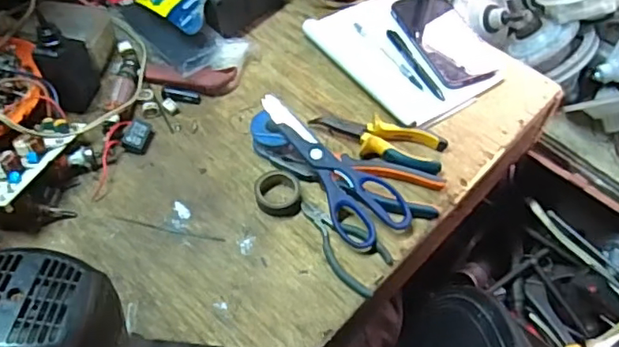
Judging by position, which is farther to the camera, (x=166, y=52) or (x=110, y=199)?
(x=166, y=52)

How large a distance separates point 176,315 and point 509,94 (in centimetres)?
47.4

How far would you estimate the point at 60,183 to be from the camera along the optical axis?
2.089 feet

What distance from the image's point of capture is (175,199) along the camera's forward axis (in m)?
0.642

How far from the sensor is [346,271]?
58.9 centimetres

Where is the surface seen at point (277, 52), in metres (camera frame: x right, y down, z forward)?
(-0.042, -0.160, 0.764)

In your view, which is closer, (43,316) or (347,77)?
(43,316)

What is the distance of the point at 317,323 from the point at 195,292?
12.6 centimetres

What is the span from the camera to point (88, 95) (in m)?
0.699

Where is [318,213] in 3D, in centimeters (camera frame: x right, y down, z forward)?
(1.0, 4.3, 62.5)

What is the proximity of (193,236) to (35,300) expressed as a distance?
221mm

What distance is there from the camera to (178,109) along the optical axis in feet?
2.310

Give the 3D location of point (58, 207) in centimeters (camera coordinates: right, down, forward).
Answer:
(-27.3, 3.6, 62.9)

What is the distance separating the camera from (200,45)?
2.375 feet

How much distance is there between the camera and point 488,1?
880 millimetres

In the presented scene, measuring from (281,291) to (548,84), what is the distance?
427mm

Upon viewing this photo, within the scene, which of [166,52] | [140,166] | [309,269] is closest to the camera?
[309,269]

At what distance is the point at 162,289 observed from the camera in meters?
0.581

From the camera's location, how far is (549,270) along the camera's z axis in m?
0.812

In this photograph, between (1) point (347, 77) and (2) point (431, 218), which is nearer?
(2) point (431, 218)

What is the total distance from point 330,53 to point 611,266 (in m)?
0.461

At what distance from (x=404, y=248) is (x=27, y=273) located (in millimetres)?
359

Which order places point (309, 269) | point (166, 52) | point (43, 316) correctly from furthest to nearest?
point (166, 52) → point (309, 269) → point (43, 316)
